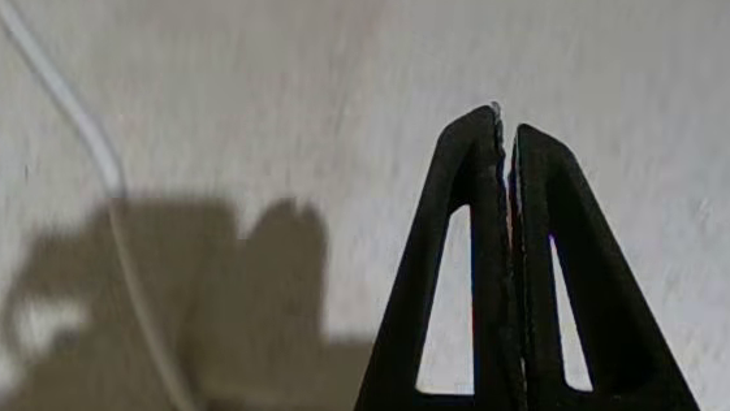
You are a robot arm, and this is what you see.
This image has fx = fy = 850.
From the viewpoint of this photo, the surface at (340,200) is 298 millimeters away.
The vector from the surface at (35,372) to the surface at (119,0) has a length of 144 millimeters.
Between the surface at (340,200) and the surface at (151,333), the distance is 76 millimeters.
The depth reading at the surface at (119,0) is 333 millimeters.
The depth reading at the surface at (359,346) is 278 millimeters.
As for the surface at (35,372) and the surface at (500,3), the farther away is the surface at (500,3).
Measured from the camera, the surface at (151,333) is 277 millimeters away.
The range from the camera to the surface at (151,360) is 280 millimeters.
